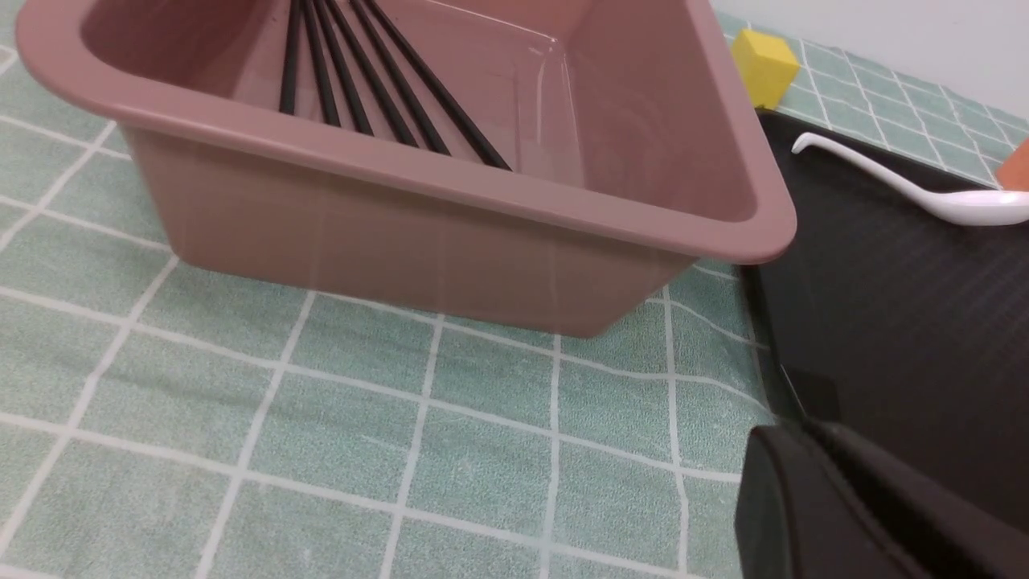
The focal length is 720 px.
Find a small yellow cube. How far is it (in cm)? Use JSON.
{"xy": [764, 65], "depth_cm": 46.7}
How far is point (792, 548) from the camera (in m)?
0.086
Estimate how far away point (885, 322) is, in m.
0.367
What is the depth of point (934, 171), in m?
0.488
